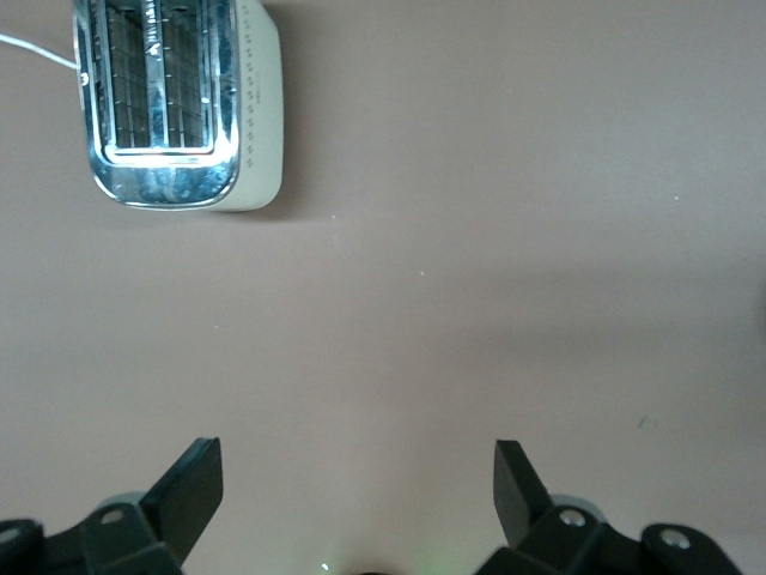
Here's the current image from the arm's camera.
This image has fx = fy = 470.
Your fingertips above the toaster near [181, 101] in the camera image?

No.

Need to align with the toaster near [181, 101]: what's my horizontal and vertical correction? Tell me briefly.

I'd say 19.7 cm left and 22.7 cm up.

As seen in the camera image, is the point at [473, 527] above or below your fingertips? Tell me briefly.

The point at [473, 527] appears below the fingertips in the camera image.

